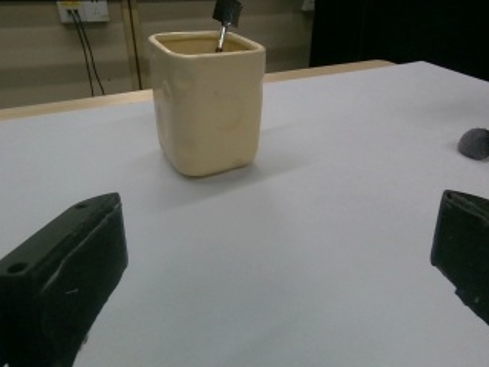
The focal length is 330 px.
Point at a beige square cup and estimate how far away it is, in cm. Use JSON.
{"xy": [207, 81], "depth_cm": 24.9}
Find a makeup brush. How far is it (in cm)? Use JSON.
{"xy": [480, 141], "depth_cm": 35.2}
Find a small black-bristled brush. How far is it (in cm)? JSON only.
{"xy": [222, 17], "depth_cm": 30.3}
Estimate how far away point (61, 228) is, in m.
0.072
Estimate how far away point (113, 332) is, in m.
0.181
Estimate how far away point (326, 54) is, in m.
1.486
